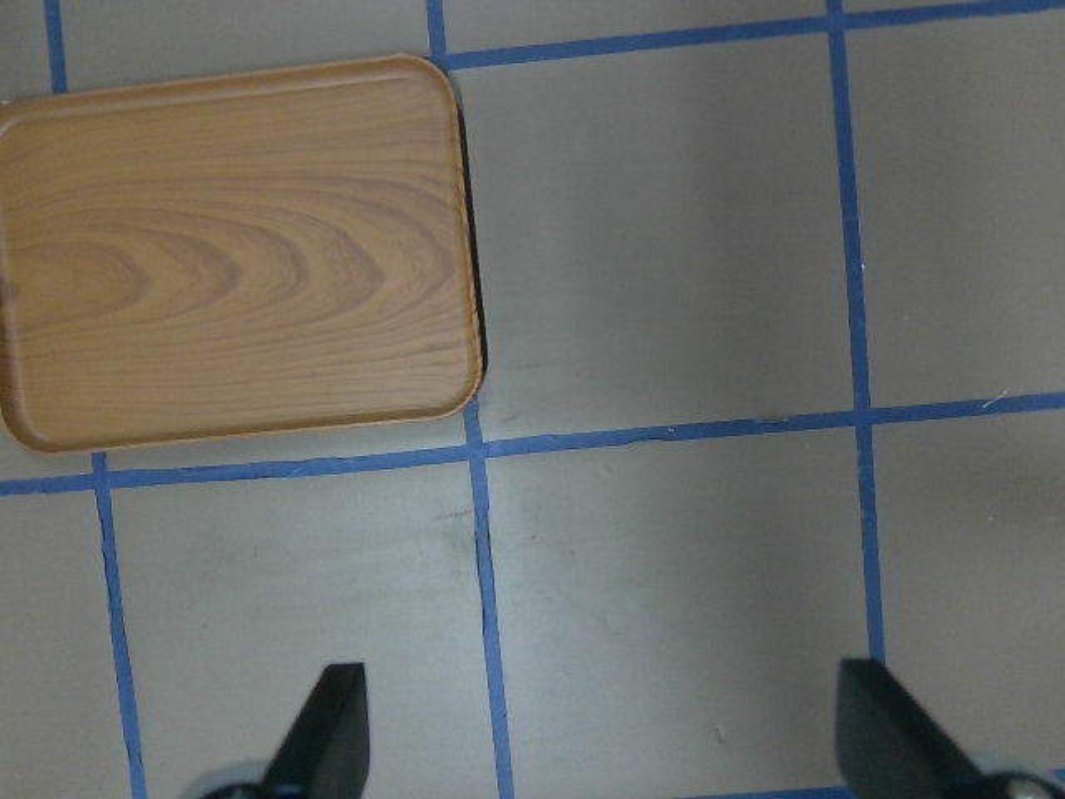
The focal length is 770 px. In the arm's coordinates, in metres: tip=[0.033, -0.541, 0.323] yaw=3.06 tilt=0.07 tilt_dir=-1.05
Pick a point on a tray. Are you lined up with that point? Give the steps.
Tray: at (235, 253)
Where the gripper would land: (579, 469)
Gap right in the picture: about -0.215 m
Gap up in the picture: about 0.137 m
Picture right, in the arm's axes = (cos(yaw), sin(yaw)) = (cos(3.06), sin(3.06)) = (-0.997, 0.082)
Picture up, in the arm's axes = (-sin(yaw), cos(yaw)) = (-0.082, -0.997)
Move = gap right * picture right + gap up * picture up = -0.215 * (-0.997, 0.082) + 0.137 * (-0.082, -0.997) = (0.203, -0.154) m
New position = tip + move = (0.033, -0.541) + (0.203, -0.154) = (0.236, -0.695) m
Distance to move = sqrt(0.203^2 + (-0.154)^2) = 0.255 m
Lined up (within 0.02 m)? 0.255 >= 0.02, so no
